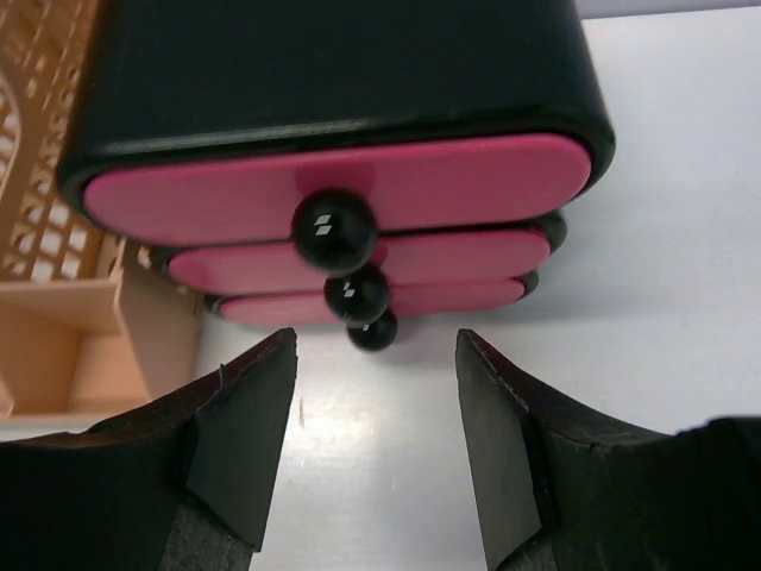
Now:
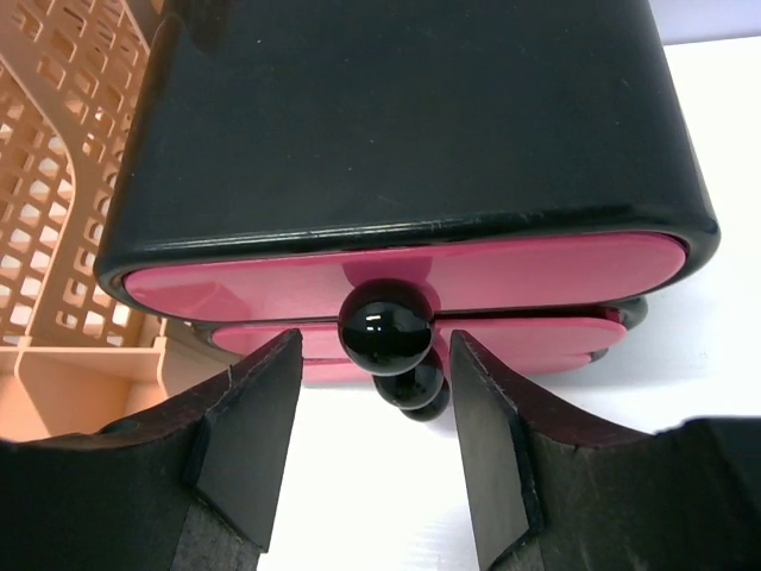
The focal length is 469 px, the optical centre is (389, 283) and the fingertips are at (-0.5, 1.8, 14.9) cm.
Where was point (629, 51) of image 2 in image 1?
out of view
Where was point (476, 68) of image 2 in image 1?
out of view
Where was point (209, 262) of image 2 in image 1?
[169, 166]
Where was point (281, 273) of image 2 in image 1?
[237, 180]
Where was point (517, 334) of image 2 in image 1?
[456, 256]
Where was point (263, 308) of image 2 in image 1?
[219, 226]
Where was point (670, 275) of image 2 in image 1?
[581, 185]
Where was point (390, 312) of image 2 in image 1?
[338, 213]
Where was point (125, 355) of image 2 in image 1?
[80, 289]
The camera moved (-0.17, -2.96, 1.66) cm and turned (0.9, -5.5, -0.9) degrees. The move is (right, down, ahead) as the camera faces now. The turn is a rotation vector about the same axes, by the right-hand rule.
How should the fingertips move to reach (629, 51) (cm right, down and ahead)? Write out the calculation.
Same point in image 1: out of view, so can't triangulate
Depth ≈ 14.0 cm
Right of the camera ≈ 7.3 cm
Down from the camera ≈ -7.0 cm
Offset = (right, down, depth) − fingertips = (7.3, -7.0, 14.0) − (-0.5, 1.8, 14.9) = (7.8, -8.8, -0.9) cm
Is that point where the fingertips would close? no
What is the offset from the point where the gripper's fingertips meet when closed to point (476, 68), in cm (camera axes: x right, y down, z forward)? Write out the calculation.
Same point in image 1: out of view, so can't triangulate
Depth ≈ 14.1 cm
Right of the camera = (x − centre x) × depth ÷ focal length = (476 − 389) × 14.1 ÷ 469 = 2.6 cm
Down from the camera = (y − centre y) × depth ÷ focal length = (68 − 283) × 14.1 ÷ 469 = -6.5 cm
Offset = (right, down, depth) − fingertips = (2.6, -6.5, 14.1) − (-0.5, 1.8, 14.9) = (3.1, -8.3, -0.8) cm
Is that point where the fingertips would close? no
